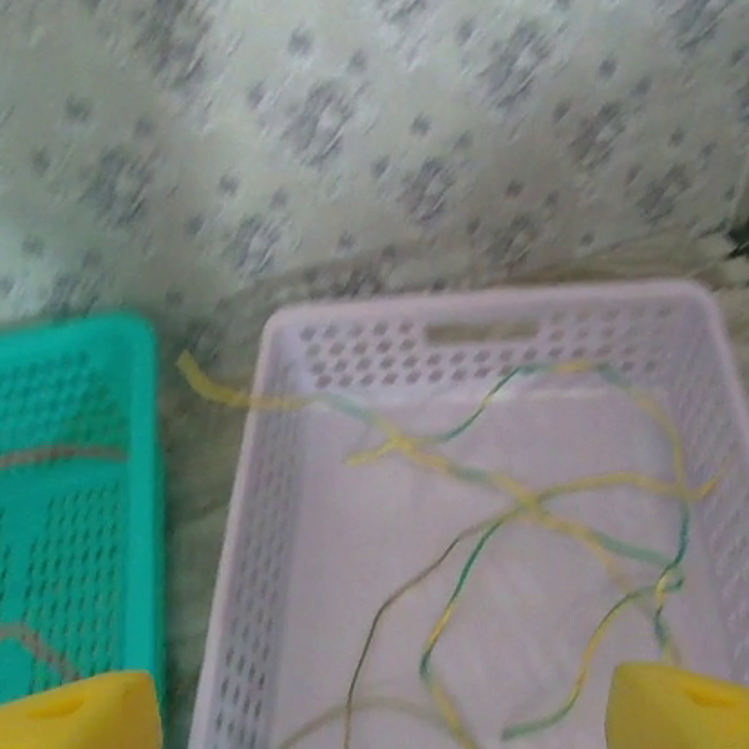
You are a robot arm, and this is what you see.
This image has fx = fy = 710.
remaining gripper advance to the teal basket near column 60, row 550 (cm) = 30.6
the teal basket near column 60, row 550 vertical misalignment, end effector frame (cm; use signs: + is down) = 18.6
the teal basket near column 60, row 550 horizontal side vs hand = left
